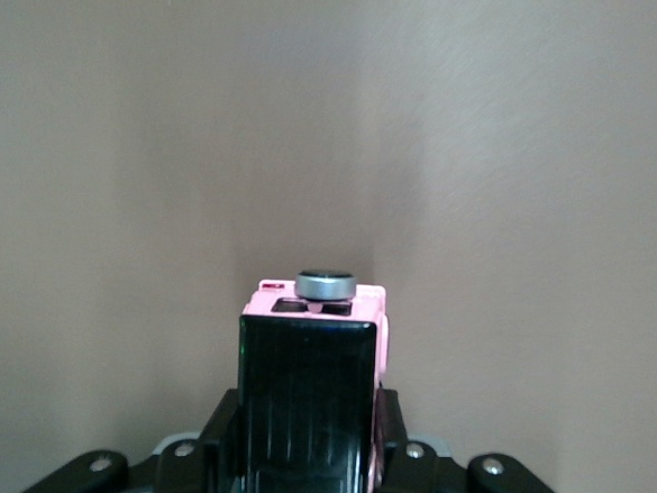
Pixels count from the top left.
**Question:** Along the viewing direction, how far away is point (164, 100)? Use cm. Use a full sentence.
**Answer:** Seen from the camera, point (164, 100) lies at a depth of 20.3 centimetres.

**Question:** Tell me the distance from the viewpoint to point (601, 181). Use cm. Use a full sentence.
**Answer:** Measured from the camera, point (601, 181) is 19.1 centimetres away.

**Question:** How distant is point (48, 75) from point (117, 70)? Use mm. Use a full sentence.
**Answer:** A string stretched from point (117, 70) to point (48, 75) would measure 33 millimetres.

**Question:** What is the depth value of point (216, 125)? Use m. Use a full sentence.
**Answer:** From the viewpoint of this photo, point (216, 125) is 0.202 metres away.

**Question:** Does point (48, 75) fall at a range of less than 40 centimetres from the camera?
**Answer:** yes

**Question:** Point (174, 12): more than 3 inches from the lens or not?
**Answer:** yes

